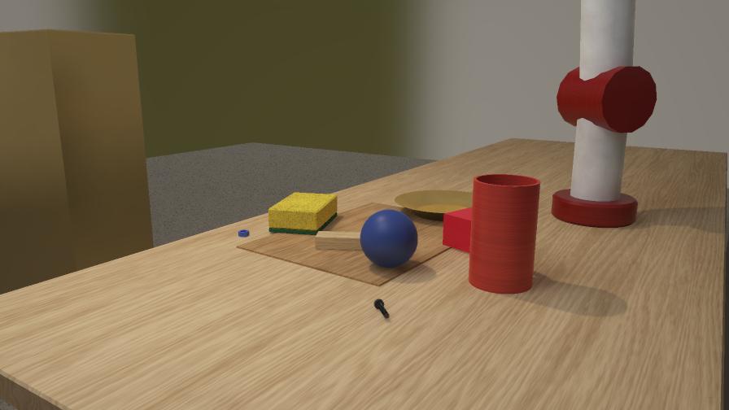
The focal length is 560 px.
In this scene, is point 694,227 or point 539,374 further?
point 694,227

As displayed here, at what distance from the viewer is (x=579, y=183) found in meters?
0.85

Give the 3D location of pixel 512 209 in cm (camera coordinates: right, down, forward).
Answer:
(14.7, 0.4, 55.4)

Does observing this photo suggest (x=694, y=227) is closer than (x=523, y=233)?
No

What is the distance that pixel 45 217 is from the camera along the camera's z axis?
174.5cm

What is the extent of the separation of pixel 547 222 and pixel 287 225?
1.286 ft

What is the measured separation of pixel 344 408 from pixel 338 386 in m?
0.03

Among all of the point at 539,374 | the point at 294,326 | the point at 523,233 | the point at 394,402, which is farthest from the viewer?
the point at 523,233

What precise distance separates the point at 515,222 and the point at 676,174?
88.5 centimetres

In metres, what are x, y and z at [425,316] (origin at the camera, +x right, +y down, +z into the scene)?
(0.058, 0.104, 0.523)

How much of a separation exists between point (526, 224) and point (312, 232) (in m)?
0.31

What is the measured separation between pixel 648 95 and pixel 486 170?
0.52 meters

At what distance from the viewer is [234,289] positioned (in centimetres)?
58.5

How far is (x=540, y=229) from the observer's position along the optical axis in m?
0.81

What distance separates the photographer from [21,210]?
5.970ft

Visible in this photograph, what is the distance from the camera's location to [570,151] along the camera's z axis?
5.224 feet

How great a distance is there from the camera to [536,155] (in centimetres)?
151.3

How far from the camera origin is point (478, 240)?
579mm

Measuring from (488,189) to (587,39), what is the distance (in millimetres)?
379

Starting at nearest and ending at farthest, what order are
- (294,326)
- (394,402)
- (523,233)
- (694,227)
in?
(394,402) < (294,326) < (523,233) < (694,227)

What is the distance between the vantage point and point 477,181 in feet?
1.88

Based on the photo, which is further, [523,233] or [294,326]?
[523,233]

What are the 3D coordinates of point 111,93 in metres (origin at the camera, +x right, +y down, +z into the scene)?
(-0.786, -0.347, 1.727)
